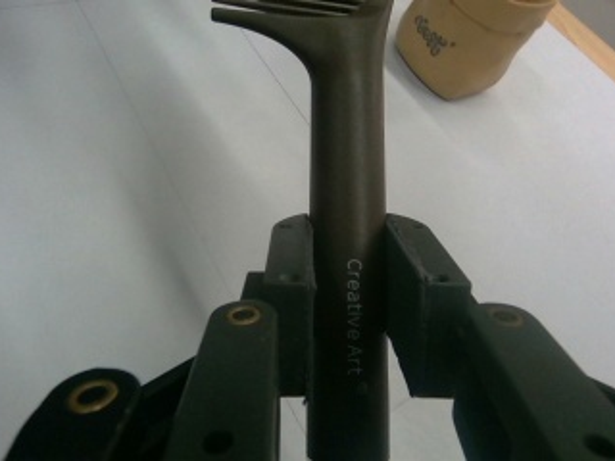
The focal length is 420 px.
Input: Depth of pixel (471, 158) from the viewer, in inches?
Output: about 11.0 in
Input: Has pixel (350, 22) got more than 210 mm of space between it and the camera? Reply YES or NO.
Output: NO
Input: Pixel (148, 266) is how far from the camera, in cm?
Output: about 19.4 cm
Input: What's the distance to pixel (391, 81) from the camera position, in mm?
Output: about 300 mm
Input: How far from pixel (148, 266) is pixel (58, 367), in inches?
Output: about 2.1 in
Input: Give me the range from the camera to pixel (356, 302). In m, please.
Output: about 0.083 m
